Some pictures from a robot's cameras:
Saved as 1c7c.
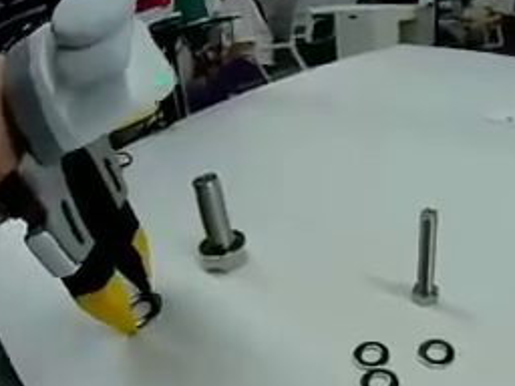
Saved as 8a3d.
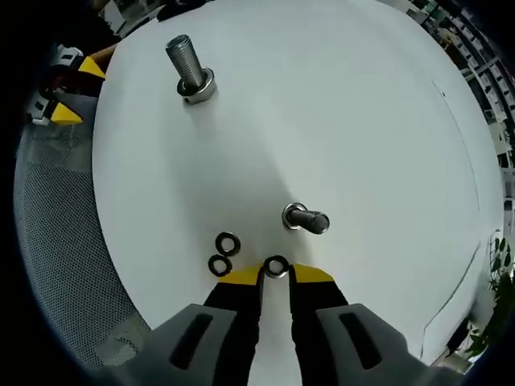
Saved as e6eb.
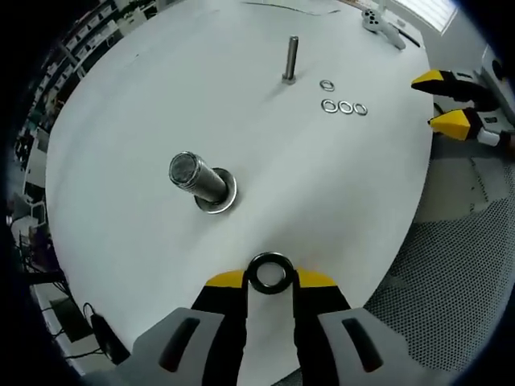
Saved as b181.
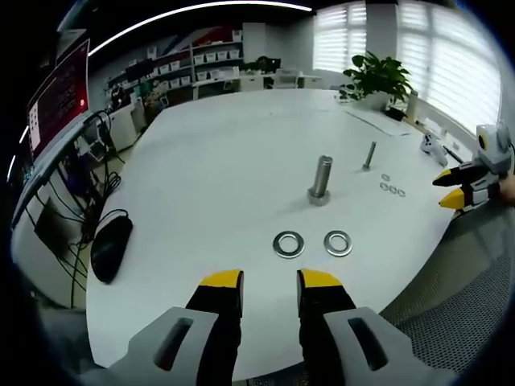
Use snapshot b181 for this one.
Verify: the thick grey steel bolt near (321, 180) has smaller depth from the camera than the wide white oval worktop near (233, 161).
Yes.

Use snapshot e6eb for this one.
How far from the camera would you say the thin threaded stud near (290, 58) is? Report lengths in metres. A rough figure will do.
0.13 meters.

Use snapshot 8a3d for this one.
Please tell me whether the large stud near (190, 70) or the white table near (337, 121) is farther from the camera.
The white table.

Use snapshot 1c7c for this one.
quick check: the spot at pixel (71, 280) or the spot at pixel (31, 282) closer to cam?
The spot at pixel (71, 280).

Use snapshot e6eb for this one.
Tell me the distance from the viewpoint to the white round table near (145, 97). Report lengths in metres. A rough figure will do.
0.17 meters.

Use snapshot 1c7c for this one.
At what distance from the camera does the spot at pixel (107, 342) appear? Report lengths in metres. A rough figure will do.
0.26 meters.

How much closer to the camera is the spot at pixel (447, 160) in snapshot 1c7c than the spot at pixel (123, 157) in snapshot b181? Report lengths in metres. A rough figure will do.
1.72 meters.

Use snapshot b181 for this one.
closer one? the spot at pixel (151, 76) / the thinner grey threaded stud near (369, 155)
The thinner grey threaded stud near (369, 155).

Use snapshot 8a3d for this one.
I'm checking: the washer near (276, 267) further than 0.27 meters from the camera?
No.

